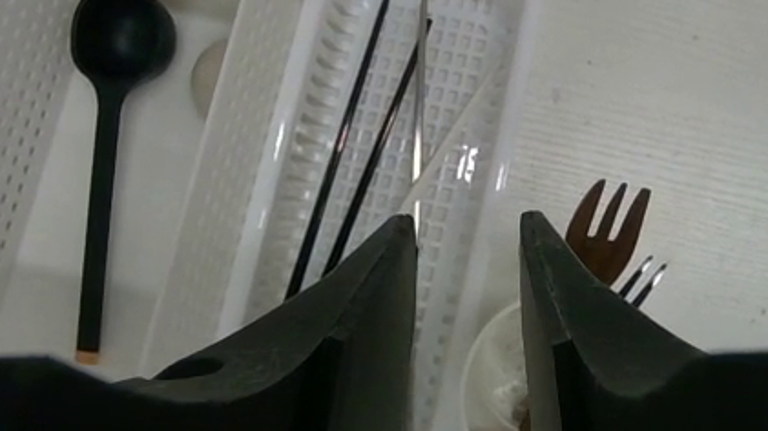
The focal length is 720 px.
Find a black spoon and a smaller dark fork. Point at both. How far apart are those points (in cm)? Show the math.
Black spoon: pixel (121, 30), depth ≈ 33.0 cm
Smaller dark fork: pixel (604, 254), depth ≈ 24.7 cm
Offset in the image plane ≈ 22.8 cm
Depth offset = 33.0 − 24.7 = 8.3 cm
Total distance = √(offset in the image plane² + depth offset²) = √(22.8² + 8.3²) = 24.3 cm
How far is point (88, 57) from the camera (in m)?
0.328
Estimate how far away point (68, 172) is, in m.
0.350
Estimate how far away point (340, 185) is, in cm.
35.0
